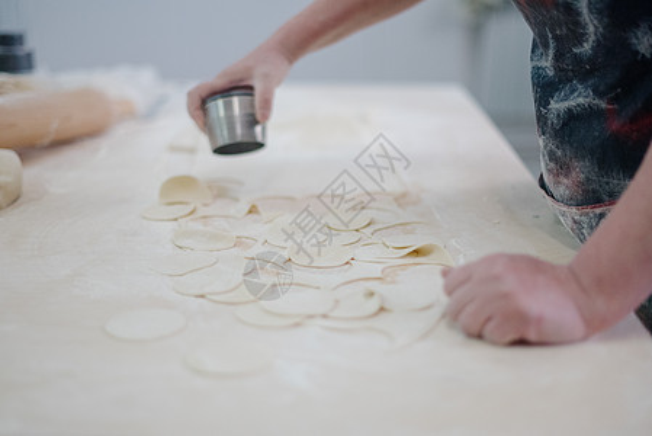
I'd like the distance from the camera to the round dough wrapper @ <228, 359>.
It's 0.897 m away.
Can u tell how long the round dough wrapper @ <228, 359> is
Probably 0.080 m.
